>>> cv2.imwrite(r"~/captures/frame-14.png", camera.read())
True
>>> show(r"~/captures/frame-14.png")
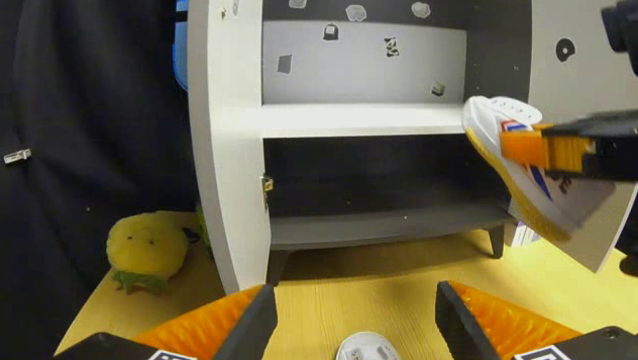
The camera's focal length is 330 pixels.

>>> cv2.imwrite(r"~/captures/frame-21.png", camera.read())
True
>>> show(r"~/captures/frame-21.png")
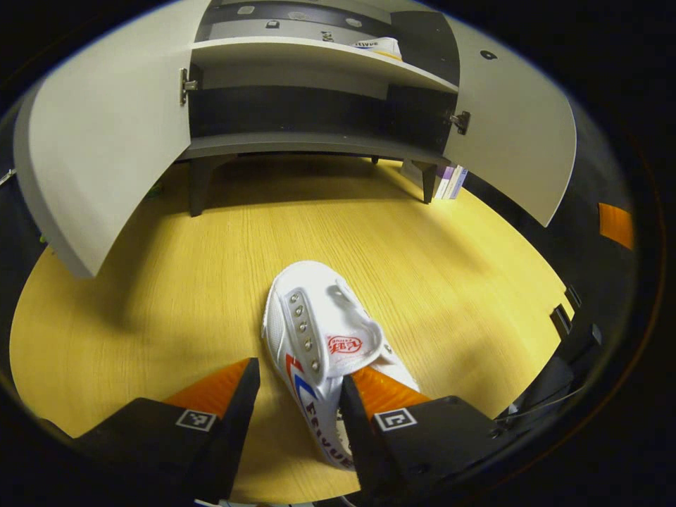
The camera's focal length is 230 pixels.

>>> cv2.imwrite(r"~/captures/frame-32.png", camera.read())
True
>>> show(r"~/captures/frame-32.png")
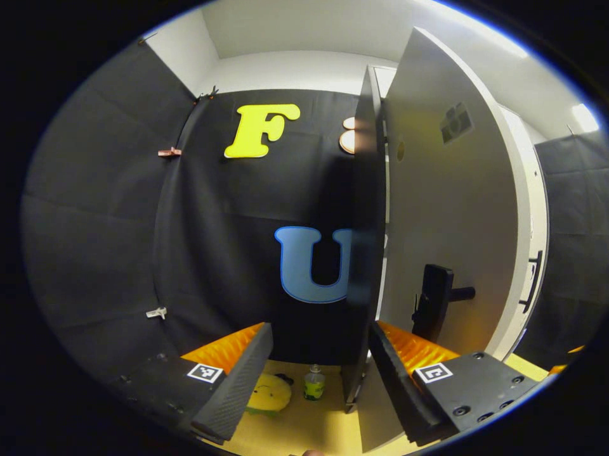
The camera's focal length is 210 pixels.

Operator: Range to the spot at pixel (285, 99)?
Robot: ~746 mm
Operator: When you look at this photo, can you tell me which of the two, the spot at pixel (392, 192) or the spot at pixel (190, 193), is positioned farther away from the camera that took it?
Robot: the spot at pixel (190, 193)
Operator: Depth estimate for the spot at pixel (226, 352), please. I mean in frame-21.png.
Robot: ~164 mm
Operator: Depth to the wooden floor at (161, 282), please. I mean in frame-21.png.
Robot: ~198 mm
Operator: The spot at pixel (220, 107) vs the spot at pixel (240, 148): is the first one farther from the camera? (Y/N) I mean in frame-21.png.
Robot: Y
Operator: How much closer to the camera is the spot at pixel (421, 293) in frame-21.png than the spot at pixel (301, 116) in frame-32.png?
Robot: 477 mm
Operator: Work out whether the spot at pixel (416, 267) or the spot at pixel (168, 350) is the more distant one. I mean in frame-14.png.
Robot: the spot at pixel (416, 267)
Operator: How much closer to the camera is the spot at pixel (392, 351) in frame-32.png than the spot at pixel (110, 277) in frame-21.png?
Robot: 84 mm
